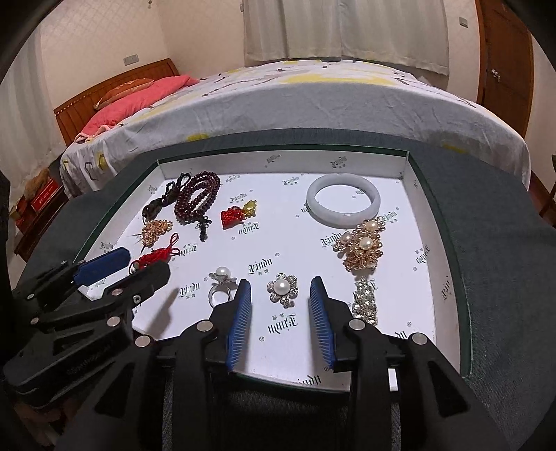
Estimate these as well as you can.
What's the distance to the spot at pixel (308, 205) from the camera position? I need it in millimeters. A rough figure will do. Format: JSON Answer: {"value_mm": 191}
What's the distance to the spot at pixel (263, 331) from the camera position? I need it in millimeters. A rough figure will do. Format: JSON Answer: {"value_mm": 123}
What's the distance to the spot at pixel (229, 169) from the camera position? I need it in millimeters. A rough figure will do. Format: JSON Answer: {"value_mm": 247}
What's the distance to the spot at pixel (353, 284) from the camera position? I need it in millimeters. A rough figure will do. Format: JSON Answer: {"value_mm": 136}
What's the distance to the spot at pixel (323, 401) from the camera position? I need it in millimeters. A rough figure will do. Format: JSON Answer: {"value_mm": 89}
